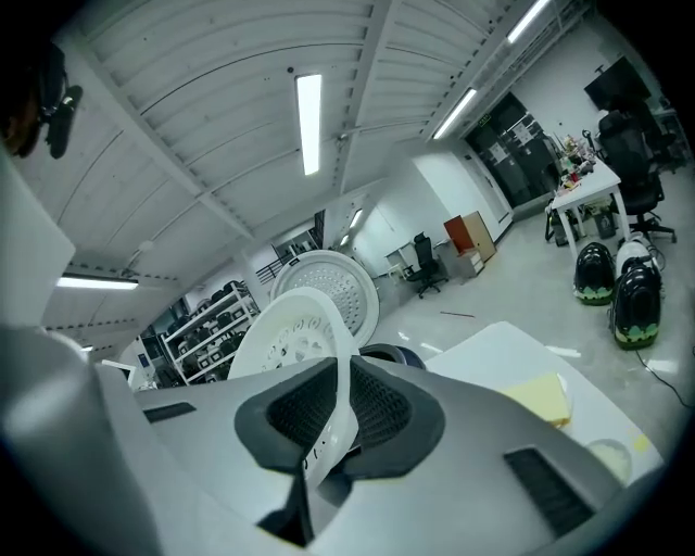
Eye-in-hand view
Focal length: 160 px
How far is the surface at (465, 191) from me, looking through this camera? Reply in plain English. -> That's 2.7 m.
Work out how much farther the surface at (431, 135) lies from the camera than the pot seen at (390, 355) does. Reply in plain English. -> 2.2 m behind.
Estimate, in the real 3D scene, the distance from the surface at (379, 135) to the surface at (270, 164). Reply in plain English. -> Approximately 1.9 m.
